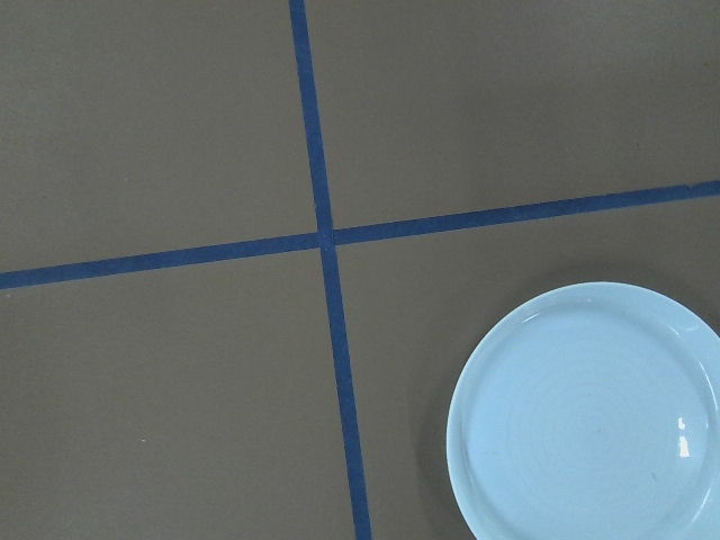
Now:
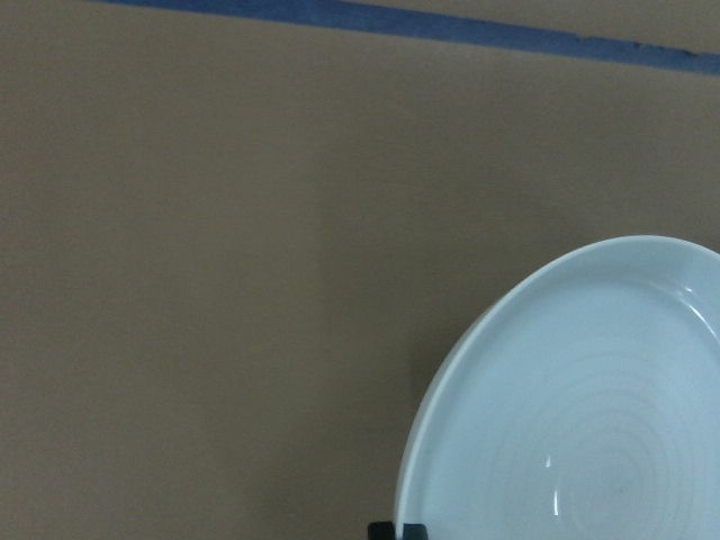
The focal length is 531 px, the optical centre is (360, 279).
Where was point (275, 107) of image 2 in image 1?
[529, 241]
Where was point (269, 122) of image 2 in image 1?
[527, 251]
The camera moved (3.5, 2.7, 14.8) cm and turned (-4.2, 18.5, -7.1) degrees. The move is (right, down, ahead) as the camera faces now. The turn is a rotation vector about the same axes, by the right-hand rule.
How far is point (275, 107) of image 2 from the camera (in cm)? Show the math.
Same point in image 1: (529, 241)
Lens distortion: small
Without the rotation = (529, 241) rotated by (4.2, -18.5, 7.1) degrees = (359, 214)
Disparity in y = 214 - 107 = 107 px
Pixels from centre = 214 - 279 = -65 px
Depth = (focal length × move down - pixels from centre × move ahead) / disparity = (531 × 2.7 - (-65) × 14.8) / 107 = (1433.7 - (-962)) / 107 = 2395.7 / 107 = 22.4 cm
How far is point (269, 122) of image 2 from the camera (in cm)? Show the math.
Same point in image 1: (527, 251)
Lens distortion: small
Without the rotation = (527, 251) rotated by (4.2, -18.5, 7.1) degrees = (356, 223)
Disparity in y = 223 - 122 = 101 px
Pixels from centre = 223 - 279 = -56 px
Depth = (focal length × move down - pixels from centre × move ahead) / disparity = (531 × 2.7 - (-56) × 14.8) / 101 = (1433.7 - (-828.8)) / 101 = 2262.5 / 101 = 22.4 cm
